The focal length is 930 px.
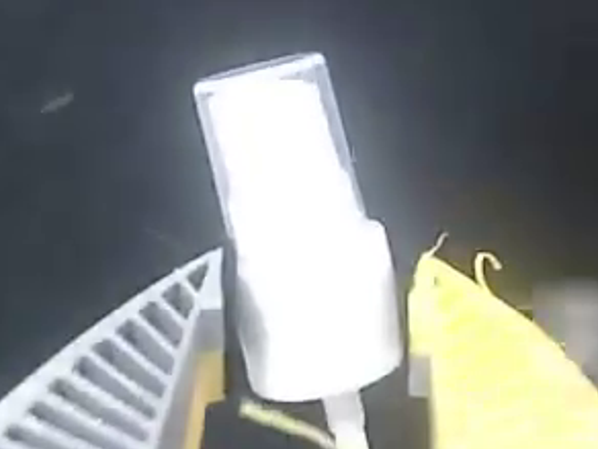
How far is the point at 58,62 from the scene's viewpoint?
241 millimetres

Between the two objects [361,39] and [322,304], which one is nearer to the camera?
[322,304]

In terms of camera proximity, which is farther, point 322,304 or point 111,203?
point 111,203

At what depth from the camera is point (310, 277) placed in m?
0.126

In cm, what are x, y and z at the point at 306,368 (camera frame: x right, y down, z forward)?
(0.1, 1.9, 12.8)

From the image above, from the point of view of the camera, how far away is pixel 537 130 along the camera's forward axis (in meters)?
0.237

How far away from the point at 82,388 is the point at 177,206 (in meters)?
0.141

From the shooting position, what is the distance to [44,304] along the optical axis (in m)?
0.245

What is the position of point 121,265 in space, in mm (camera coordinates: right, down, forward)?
(-45, 10, 243)

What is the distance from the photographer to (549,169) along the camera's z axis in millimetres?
238

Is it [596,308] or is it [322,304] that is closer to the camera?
[322,304]

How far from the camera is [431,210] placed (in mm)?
240

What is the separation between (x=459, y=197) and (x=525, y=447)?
14.8 centimetres

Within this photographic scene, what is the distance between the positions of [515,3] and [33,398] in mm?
176

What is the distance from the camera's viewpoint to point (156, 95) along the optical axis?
0.240m

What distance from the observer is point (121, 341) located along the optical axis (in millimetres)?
110

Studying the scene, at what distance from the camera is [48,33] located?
9.48 inches

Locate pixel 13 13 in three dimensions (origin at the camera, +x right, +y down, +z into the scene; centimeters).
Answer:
(-7.4, -5.5, 24.1)

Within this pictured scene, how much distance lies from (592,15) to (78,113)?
0.445 ft

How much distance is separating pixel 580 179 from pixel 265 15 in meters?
0.092

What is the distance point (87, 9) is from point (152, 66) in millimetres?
23
